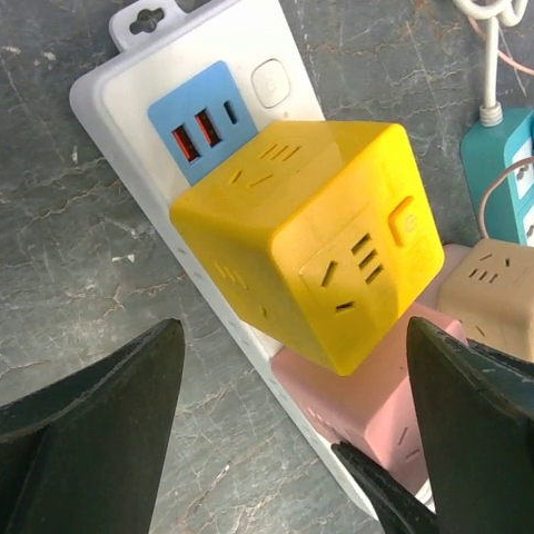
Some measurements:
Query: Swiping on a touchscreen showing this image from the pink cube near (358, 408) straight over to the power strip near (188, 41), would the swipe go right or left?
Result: left
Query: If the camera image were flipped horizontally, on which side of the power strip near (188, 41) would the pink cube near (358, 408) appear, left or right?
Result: left
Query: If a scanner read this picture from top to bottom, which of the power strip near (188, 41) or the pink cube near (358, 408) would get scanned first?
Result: the power strip
